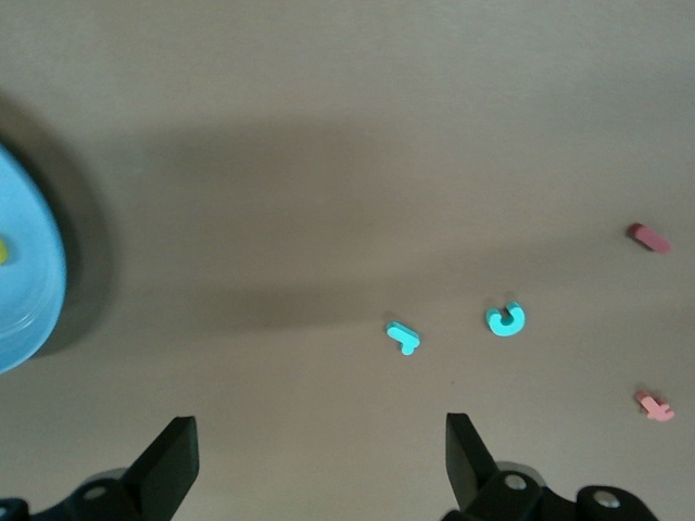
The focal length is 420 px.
The gripper needs to line up with the blue plate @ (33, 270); what side-to-side move does that take? Roughly is fine.
20 cm left.
how far is the blue plate in front of gripper along the direction its pointing
Roughly is fine.
11 cm.
As viewed from the wrist camera, by how much is the blue plate above or below the gripper's line? Roughly is fine.
5 cm up.
